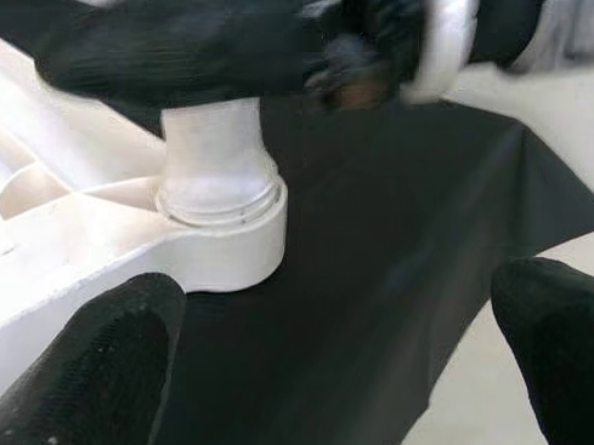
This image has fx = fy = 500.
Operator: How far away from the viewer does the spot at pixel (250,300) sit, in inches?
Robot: 9.6
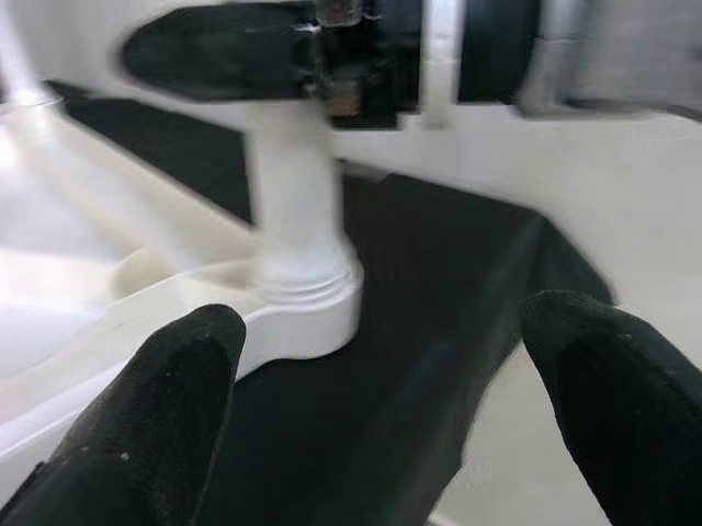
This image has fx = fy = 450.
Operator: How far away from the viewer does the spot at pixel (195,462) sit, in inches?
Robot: 2.8
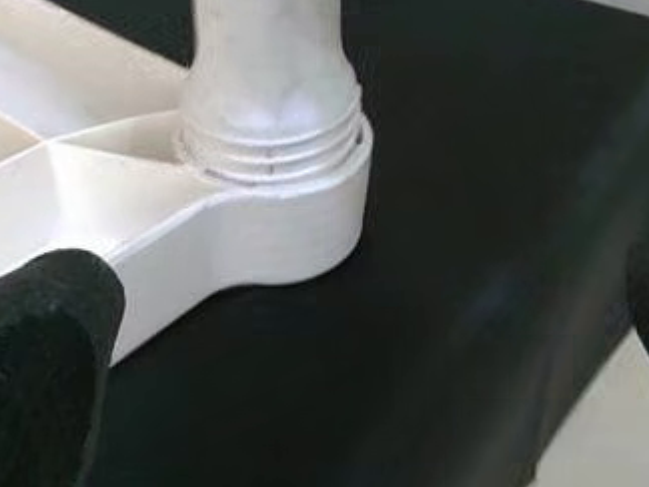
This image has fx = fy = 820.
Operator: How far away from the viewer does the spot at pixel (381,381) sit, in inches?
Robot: 9.6
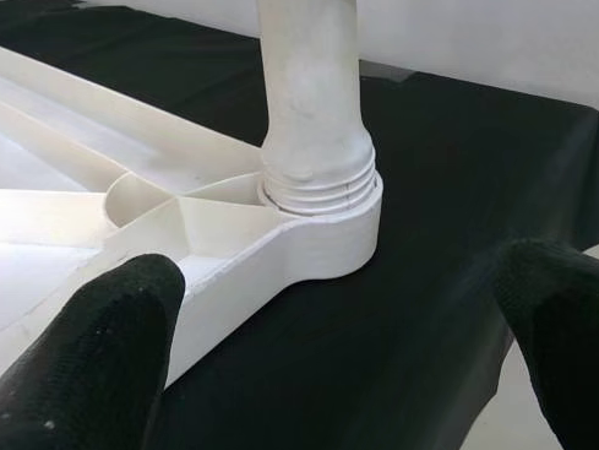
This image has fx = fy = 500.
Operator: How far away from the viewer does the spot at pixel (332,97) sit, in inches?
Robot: 8.3
